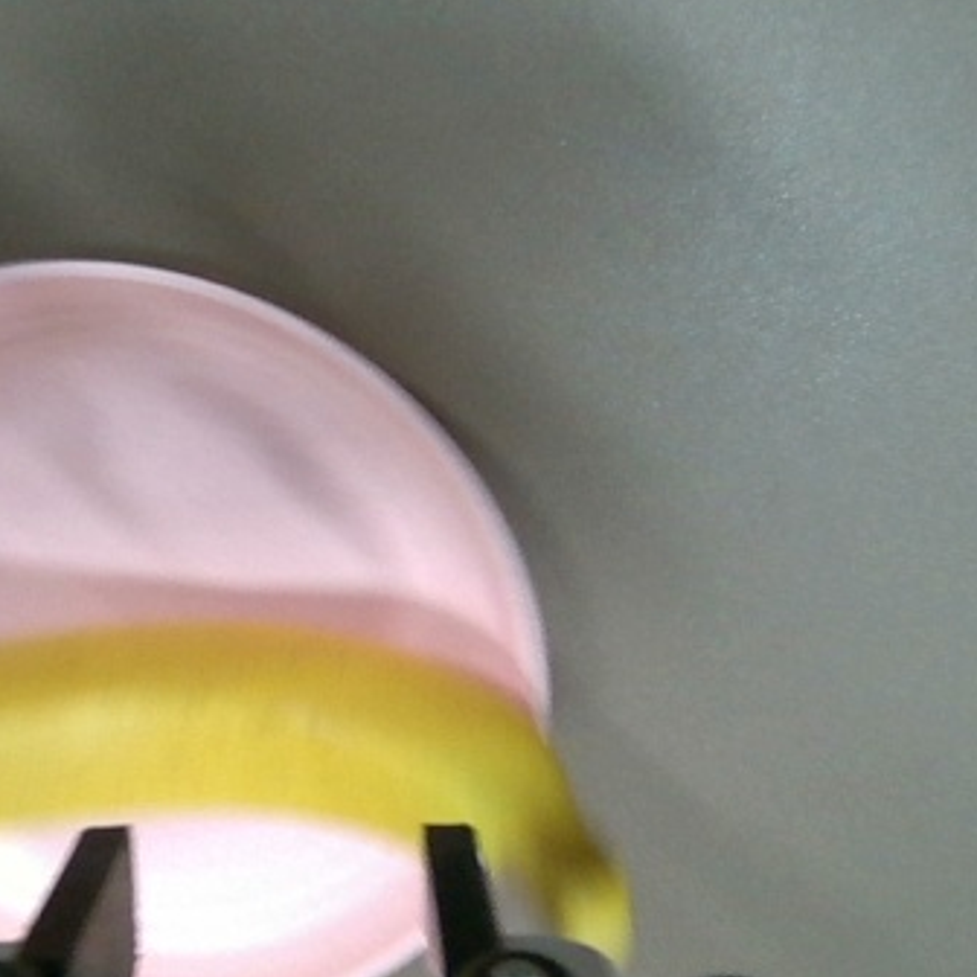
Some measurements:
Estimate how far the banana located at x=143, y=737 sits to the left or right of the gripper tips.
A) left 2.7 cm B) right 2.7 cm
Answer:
A) left 2.7 cm
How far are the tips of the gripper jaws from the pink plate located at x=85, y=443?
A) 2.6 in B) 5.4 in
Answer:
B) 5.4 in
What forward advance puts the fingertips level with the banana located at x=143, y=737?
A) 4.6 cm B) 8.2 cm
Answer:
A) 4.6 cm
